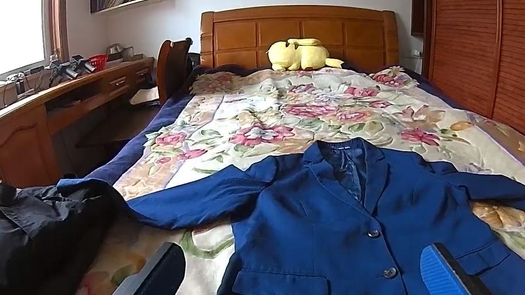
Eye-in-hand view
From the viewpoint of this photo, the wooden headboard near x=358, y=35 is 185 cm away.
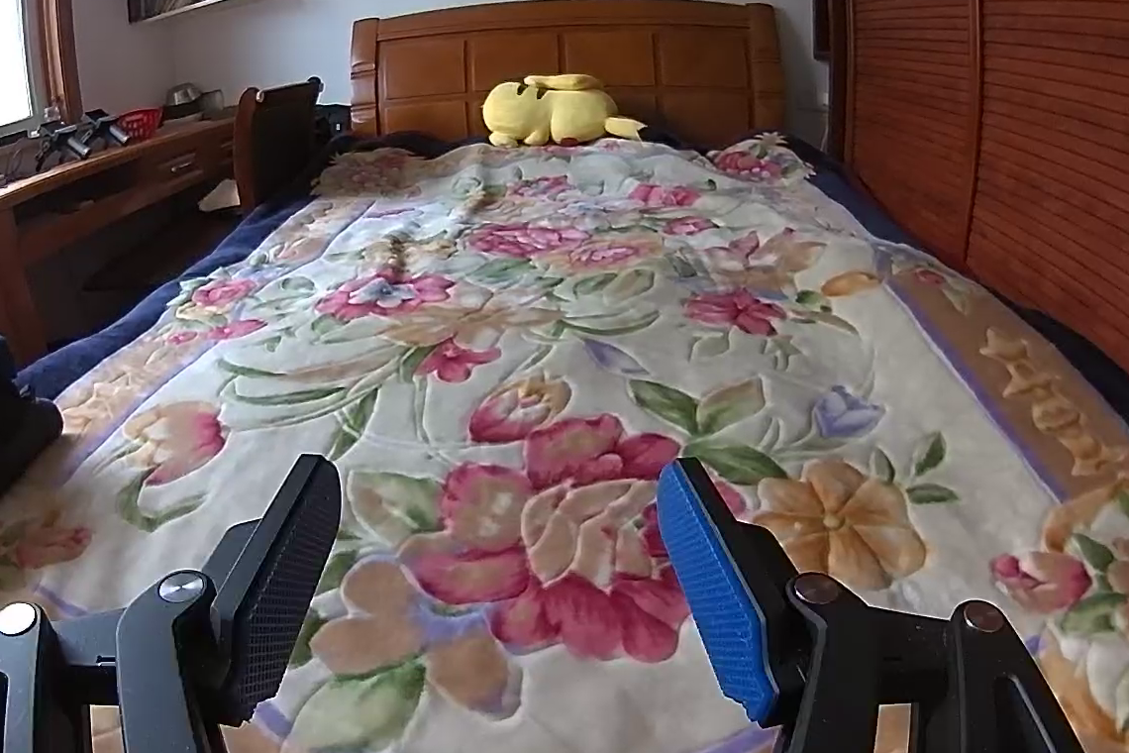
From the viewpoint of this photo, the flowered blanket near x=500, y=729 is 27 cm away.
